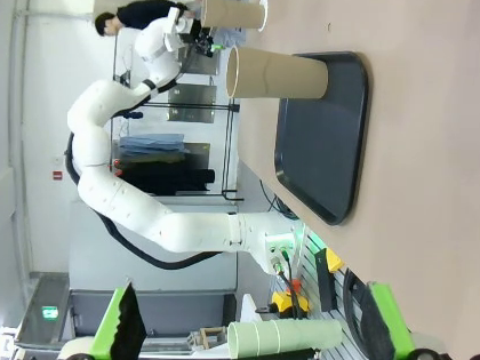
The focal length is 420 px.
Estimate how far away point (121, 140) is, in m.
4.176
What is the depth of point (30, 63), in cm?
383.3
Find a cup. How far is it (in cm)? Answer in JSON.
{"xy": [257, 73], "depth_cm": 62.3}
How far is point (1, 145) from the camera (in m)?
3.535
